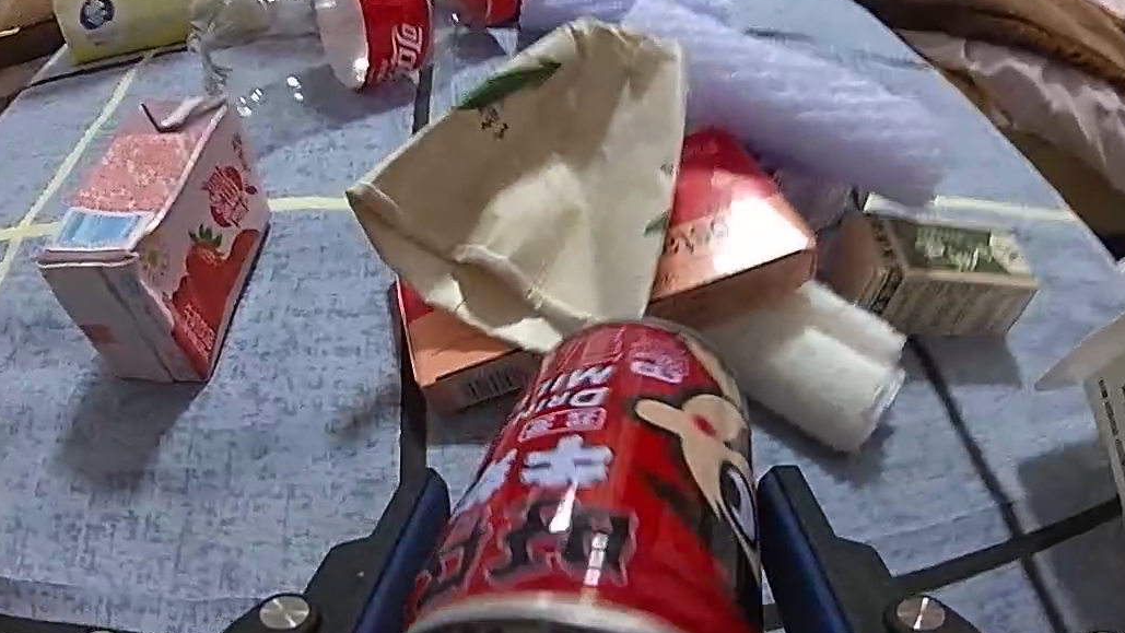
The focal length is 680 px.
(1) Find the red milk-drink can. Give the pixel, then the depth in meters.
Solution: 599,573, 0.075 m
(2) At which pixel can you see a rolled white towel, and how far away, in meters?
Solution: 818,365, 0.172 m
(3) Locate the blue tablecloth with one point.
Solution: 63,540
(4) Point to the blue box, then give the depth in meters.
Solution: I can't answer that: there isn't a blue box in the photo.
